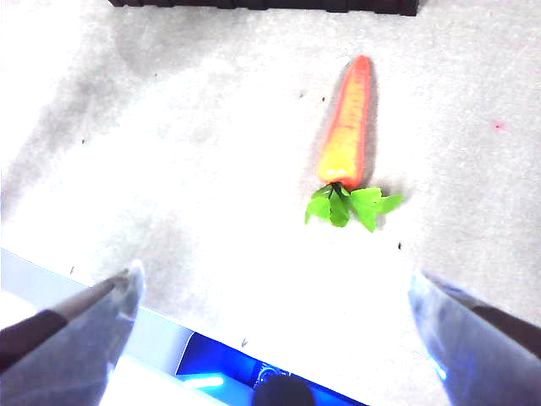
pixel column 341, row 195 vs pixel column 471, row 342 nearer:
pixel column 471, row 342
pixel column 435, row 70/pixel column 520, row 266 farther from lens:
pixel column 435, row 70
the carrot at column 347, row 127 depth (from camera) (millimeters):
341
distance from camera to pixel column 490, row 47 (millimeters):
352
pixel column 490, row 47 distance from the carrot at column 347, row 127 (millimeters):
154
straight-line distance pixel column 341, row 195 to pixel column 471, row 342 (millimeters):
234
